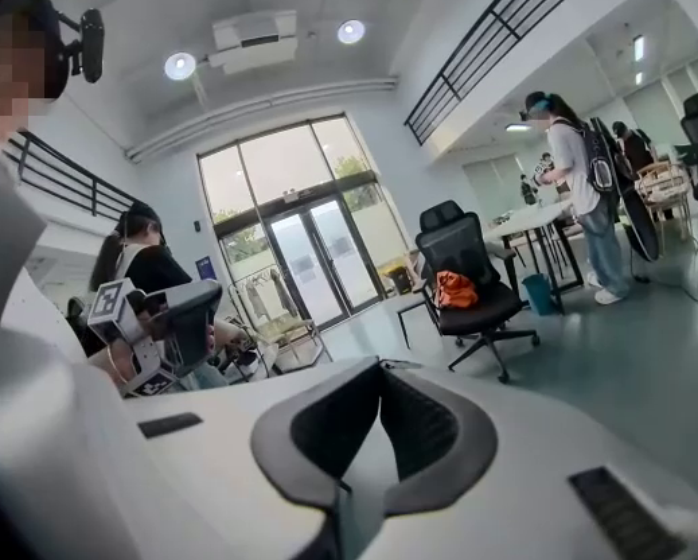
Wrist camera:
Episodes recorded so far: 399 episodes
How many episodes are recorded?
399 episodes
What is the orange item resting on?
The orange item is on the seat of the black office chair.
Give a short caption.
Gripper view of people in a bright workspace
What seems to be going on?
People working with hand-held grippers indoors
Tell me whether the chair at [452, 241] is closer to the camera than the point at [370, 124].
Yes.
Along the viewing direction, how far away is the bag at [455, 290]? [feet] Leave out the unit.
4.1
